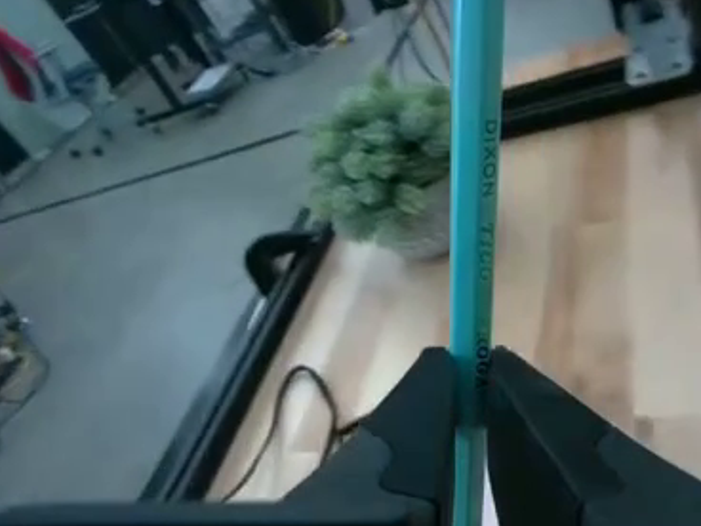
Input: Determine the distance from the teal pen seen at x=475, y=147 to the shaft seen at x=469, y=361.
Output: 3 centimetres
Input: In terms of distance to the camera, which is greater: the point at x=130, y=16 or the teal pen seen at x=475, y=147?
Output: the point at x=130, y=16
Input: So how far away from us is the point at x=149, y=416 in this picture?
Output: 202 centimetres
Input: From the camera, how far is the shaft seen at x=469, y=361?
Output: 10 centimetres
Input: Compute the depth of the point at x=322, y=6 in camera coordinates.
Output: 398 centimetres
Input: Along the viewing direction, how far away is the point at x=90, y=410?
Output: 220 centimetres
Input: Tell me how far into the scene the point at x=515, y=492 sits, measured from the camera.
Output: 8 centimetres
